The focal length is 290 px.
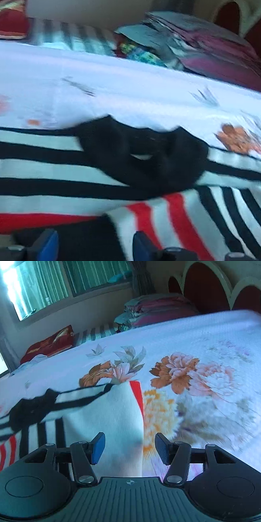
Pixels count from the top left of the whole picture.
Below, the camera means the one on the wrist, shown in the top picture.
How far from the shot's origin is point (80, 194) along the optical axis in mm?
234

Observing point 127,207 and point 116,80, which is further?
point 116,80

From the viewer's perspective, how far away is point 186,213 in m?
0.233

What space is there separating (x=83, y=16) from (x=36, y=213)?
1754mm

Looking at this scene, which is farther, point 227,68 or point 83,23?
point 83,23

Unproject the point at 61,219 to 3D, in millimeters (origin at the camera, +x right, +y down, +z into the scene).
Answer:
(-52, 67, 206)

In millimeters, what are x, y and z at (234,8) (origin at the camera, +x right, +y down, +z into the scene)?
(696, -817, 1695)

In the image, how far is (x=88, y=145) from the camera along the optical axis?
286 mm

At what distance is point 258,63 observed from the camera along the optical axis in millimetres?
1149

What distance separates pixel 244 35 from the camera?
1.607 metres

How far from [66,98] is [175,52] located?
76.7 centimetres

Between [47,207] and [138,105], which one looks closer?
[47,207]

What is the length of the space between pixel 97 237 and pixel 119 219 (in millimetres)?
24

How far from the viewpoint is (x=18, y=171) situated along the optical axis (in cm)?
22.9

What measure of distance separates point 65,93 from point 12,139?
0.130m

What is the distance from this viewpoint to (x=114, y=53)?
1.433 m

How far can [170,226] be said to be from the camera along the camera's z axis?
218mm
